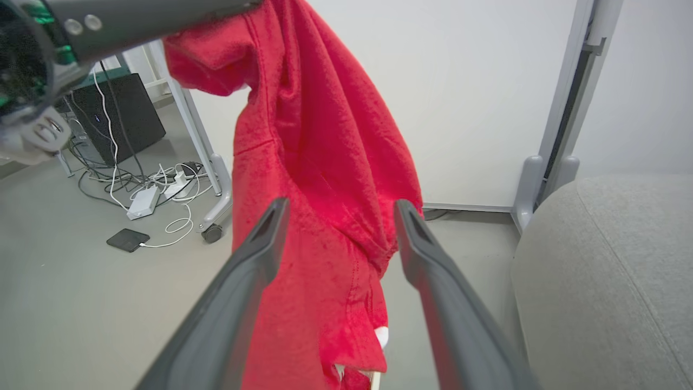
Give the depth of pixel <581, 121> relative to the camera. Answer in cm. 57.5 cm
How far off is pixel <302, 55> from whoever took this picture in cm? 13.5 cm
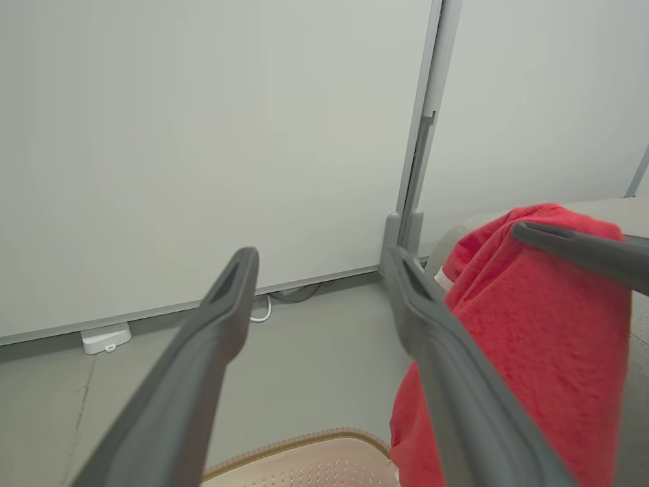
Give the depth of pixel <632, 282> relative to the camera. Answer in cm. 14.2 cm
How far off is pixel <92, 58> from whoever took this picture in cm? 50.6 cm
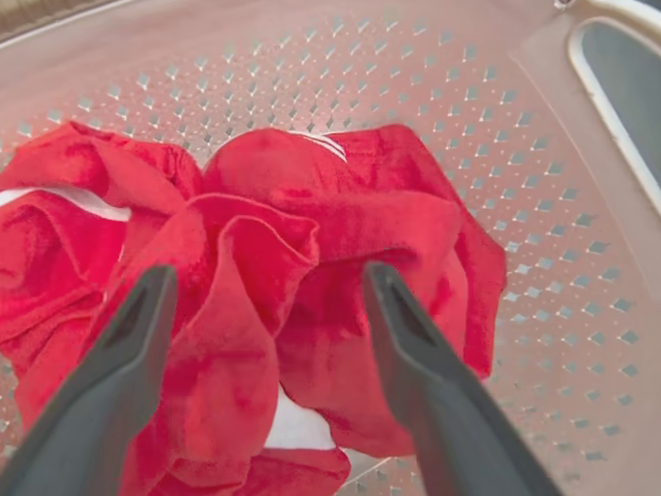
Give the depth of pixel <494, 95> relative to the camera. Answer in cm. 23.4 cm
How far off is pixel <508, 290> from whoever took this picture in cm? 27.3 cm
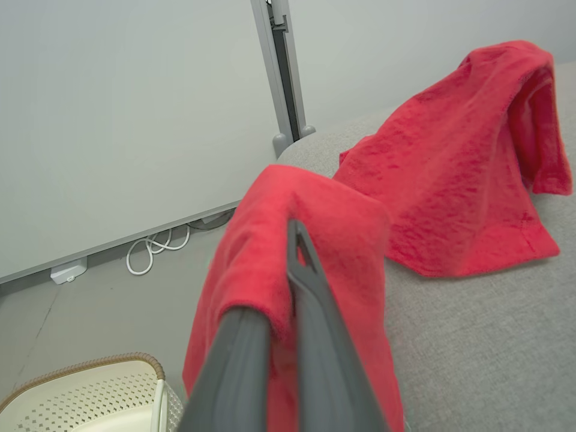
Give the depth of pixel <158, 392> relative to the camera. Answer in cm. 39.2 cm
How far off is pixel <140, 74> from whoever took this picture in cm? 61.2 cm
